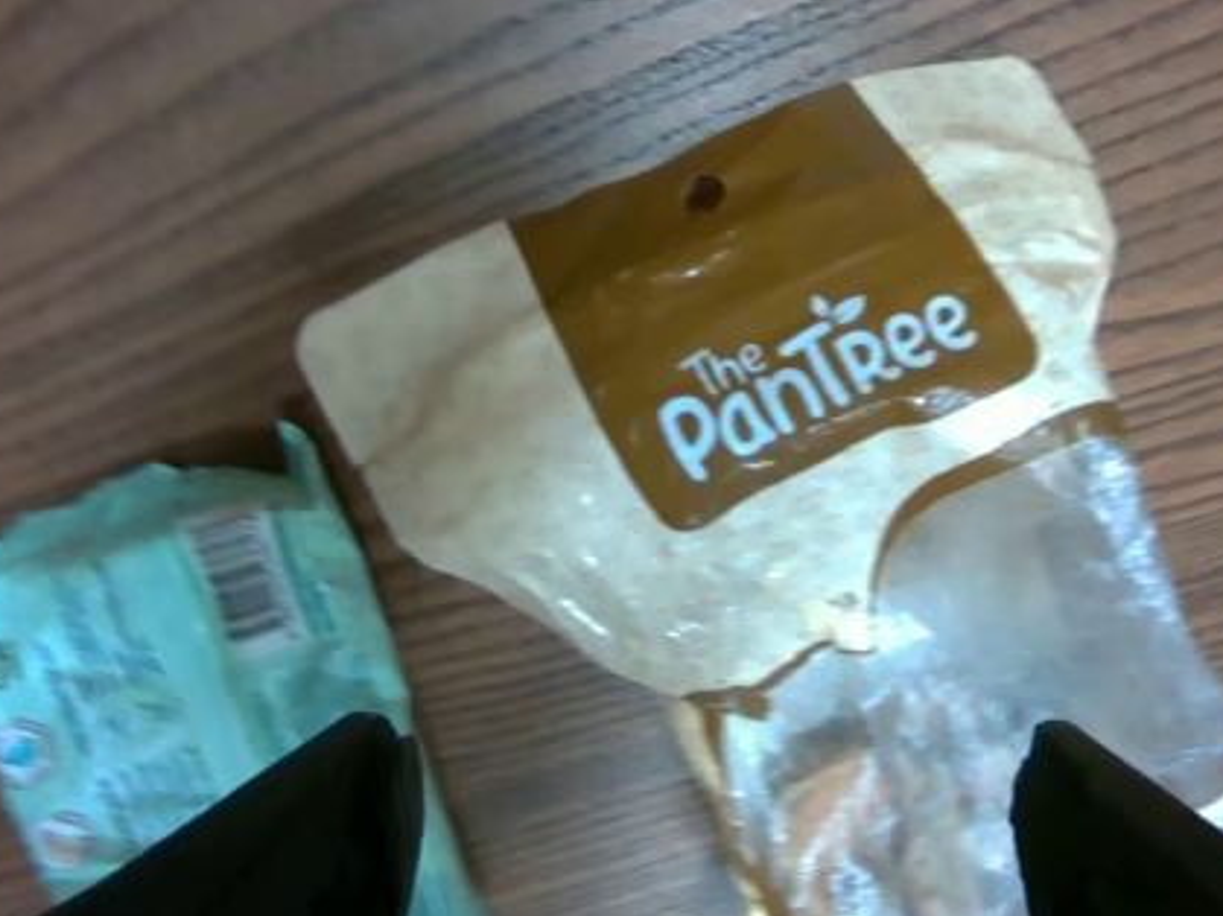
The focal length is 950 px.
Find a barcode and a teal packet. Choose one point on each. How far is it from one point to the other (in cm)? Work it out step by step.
Barcode: at (232, 541), depth ≈ 17.8 cm
Teal packet: at (156, 637), depth ≈ 17.7 cm
Difference across the image ≈ 2.3 cm
Depth difference = 17.8 - 17.7 = 0.1 cm
Straight-line distance = sqrt(difference across the image^2 + depth difference^2) = sqrt(2.3^2 + 0.1^2) = 2.3 cm
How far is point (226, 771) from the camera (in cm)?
18.2
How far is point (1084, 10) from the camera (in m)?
0.201
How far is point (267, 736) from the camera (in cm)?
18.3
